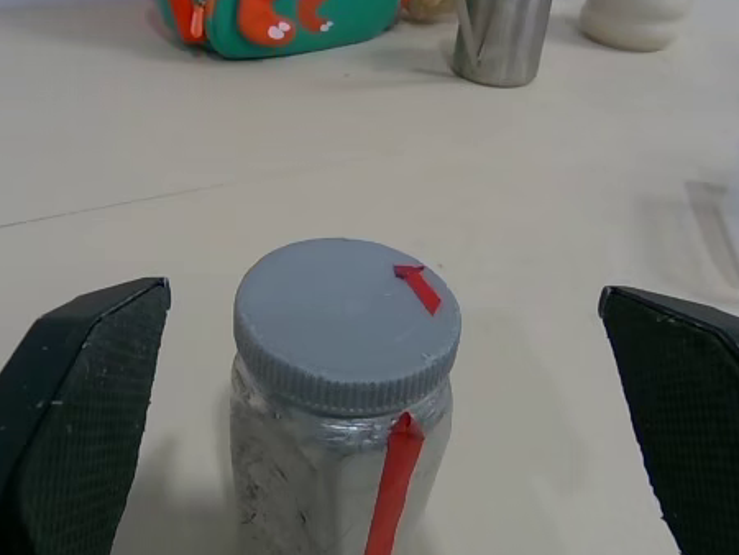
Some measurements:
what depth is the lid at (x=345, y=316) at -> Maybe 4.9 inches.
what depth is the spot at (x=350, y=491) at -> Maybe 5.0 inches.
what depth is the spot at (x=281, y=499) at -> Maybe 5.3 inches.
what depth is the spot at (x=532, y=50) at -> Maybe 20.3 inches.
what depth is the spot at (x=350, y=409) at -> Maybe 4.5 inches.
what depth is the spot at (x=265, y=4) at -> Maybe 20.3 inches.
